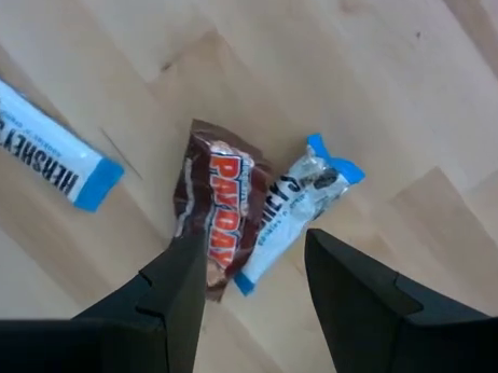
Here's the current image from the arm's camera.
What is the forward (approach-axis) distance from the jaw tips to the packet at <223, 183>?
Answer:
About 53 millimeters
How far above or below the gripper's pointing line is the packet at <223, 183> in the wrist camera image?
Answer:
2 millimeters up
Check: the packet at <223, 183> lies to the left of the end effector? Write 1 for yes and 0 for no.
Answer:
1
